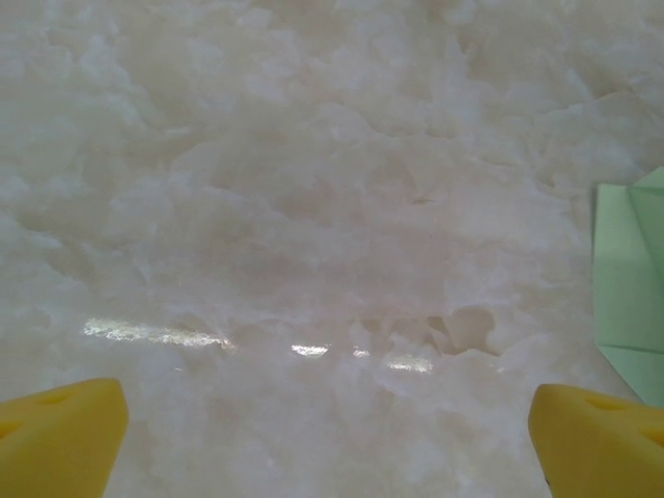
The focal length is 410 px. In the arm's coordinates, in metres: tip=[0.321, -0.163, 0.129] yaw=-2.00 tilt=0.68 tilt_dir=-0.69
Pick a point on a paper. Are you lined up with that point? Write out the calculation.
Paper: at (628, 251)
Spot straight below the gripper: (279, 365)
Offset right in the image ≈ 0.211 m
Offset up in the image ≈ 0.066 m
Image right, in the arm's axes = (cos(yaw), sin(yaw)) = (cos(-2.00), sin(-2.00)) = (-0.416, -0.909)
Image up, in the arm's axes = (-sin(yaw), cos(yaw)) = (0.909, -0.416)
Move = offset right · image right + offset up · image up = 0.211 · (-0.416, -0.909) + 0.066 · (0.909, -0.416) = (-0.028, -0.219) m
Goal = tip + move = (0.321, -0.163) + (-0.028, -0.219) = (0.293, -0.382) m
Length of the move = √((-0.028)² + (-0.219)²) = 0.221 m
Lined up (within 0.02 m)? 0.221 ≥ 0.02, so no
